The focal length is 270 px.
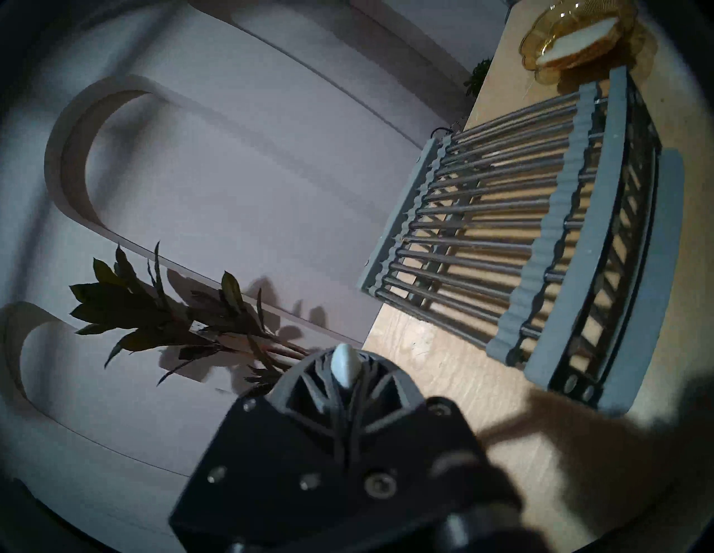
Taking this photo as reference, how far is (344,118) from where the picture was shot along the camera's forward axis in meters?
1.487

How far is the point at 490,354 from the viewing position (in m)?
0.149

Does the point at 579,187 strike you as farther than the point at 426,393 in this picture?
No

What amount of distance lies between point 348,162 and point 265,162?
482mm

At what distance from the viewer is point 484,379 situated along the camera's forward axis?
23.1 cm

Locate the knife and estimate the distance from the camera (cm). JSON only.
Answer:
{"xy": [345, 363], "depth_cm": 10.3}

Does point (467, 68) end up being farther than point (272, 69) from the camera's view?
Yes

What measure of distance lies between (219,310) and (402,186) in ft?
4.152

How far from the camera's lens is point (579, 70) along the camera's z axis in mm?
255

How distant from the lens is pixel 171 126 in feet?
4.369

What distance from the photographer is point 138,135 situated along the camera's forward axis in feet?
4.180

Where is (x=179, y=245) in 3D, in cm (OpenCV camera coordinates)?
(-94.6, -15.8, 142.5)

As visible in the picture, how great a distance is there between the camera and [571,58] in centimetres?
21.5

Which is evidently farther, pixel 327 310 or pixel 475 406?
pixel 327 310

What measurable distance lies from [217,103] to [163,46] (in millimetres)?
460

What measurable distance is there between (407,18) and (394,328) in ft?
7.029

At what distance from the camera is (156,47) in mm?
1084

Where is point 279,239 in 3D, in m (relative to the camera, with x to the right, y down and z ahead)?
(-0.428, -0.212, 1.612)
